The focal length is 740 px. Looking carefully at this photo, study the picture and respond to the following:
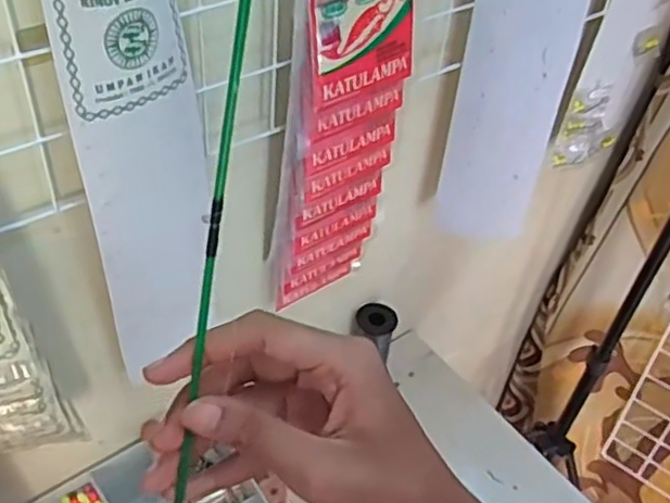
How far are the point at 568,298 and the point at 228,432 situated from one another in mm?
982

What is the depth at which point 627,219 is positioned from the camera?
1.048 metres

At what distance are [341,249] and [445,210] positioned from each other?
0.127m

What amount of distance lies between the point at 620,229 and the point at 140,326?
0.721 metres

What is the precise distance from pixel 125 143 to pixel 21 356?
15.4cm

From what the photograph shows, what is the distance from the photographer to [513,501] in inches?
32.96

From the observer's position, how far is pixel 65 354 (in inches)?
24.23

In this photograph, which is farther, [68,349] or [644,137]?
[644,137]

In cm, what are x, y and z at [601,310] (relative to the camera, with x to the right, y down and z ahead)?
(41.3, 9.2, 115.2)

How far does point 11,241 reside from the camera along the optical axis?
519 millimetres

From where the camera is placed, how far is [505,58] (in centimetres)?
67.7

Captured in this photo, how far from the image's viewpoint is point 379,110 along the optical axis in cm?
61.8

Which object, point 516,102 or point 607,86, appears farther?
point 607,86

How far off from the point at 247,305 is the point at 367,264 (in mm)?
176

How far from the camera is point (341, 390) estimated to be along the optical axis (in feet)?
0.998

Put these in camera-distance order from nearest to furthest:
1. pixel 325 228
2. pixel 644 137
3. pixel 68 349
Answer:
pixel 68 349
pixel 325 228
pixel 644 137

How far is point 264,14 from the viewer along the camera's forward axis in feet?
1.771

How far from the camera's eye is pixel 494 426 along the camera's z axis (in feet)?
2.953

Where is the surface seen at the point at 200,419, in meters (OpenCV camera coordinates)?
(-0.055, 0.068, 0.298)

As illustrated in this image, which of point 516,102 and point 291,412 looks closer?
point 291,412

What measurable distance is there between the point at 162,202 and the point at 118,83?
124 mm

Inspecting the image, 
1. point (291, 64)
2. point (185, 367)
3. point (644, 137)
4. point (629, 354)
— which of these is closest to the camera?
point (185, 367)

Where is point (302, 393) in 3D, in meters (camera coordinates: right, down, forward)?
(-0.015, 0.064, 0.333)
